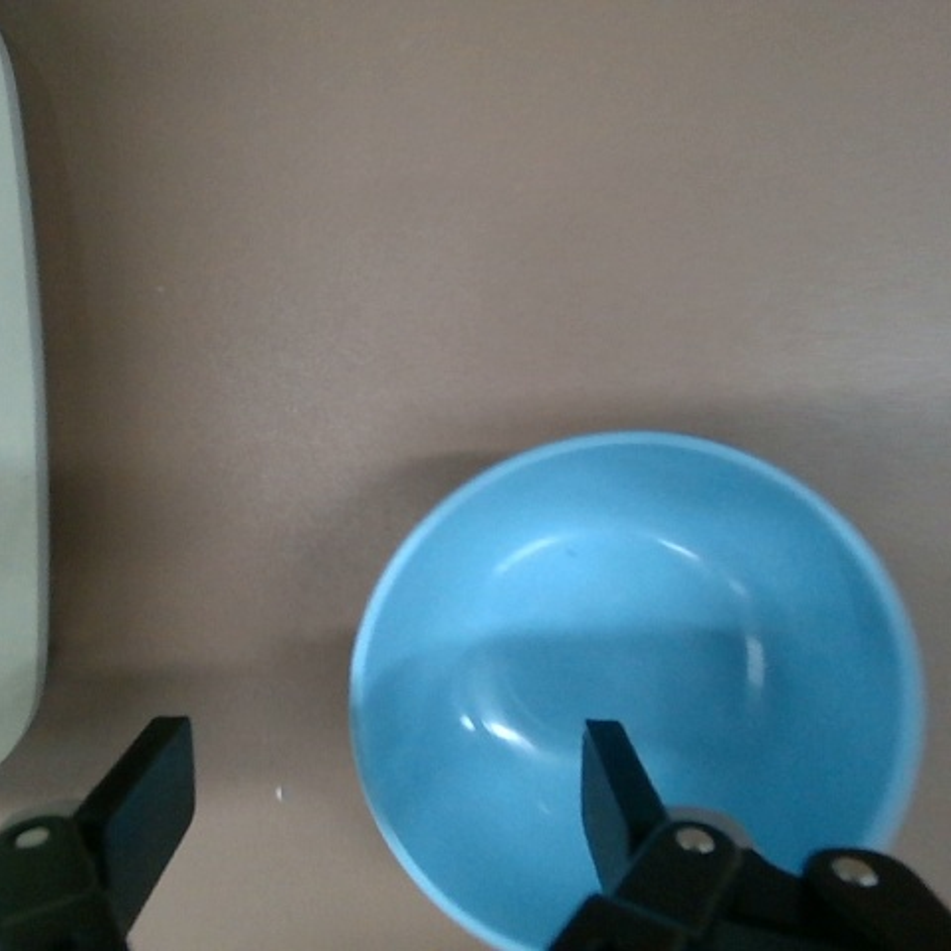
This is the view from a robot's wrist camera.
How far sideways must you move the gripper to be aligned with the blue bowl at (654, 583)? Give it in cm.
Right by 7.3 centimetres.
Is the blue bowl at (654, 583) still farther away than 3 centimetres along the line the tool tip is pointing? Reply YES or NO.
YES.
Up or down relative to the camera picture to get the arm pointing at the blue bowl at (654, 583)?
Up.
